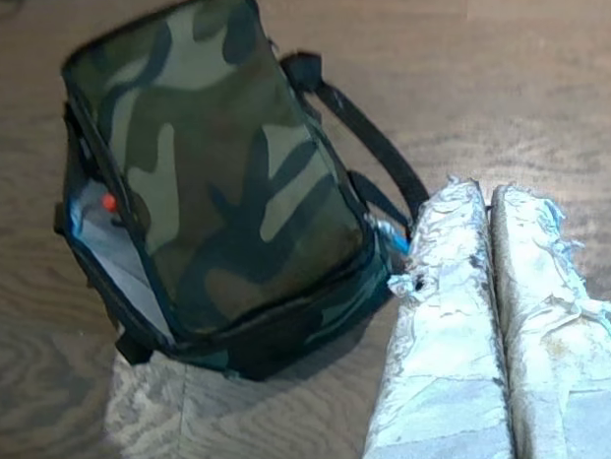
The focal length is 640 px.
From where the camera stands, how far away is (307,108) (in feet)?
1.936

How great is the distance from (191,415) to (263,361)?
0.119m

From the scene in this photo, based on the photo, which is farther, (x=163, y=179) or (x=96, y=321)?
(x=96, y=321)

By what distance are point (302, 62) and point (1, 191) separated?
375mm

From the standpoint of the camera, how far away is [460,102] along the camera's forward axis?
72.7 centimetres

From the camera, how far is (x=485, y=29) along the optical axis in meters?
0.749

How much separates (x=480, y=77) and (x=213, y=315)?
0.416 metres

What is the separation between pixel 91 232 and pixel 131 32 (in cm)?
18.6

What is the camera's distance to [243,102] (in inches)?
22.82

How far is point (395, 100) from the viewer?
74.5cm

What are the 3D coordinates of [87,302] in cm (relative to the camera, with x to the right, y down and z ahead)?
(-22.8, 8.0, 74.5)

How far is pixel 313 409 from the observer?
66.1 centimetres

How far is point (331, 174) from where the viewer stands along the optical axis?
544mm

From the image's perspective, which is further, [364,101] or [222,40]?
[364,101]

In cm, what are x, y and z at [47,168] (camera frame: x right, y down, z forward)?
(-28.7, -6.8, 80.5)

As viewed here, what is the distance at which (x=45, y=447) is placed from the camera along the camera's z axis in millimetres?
706

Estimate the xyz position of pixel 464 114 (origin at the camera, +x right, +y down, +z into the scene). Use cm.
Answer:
(18.5, -13.3, 72.2)

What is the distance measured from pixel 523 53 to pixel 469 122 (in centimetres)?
11.1

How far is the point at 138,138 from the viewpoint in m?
0.590

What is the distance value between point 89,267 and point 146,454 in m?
0.219

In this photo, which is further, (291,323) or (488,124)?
(488,124)
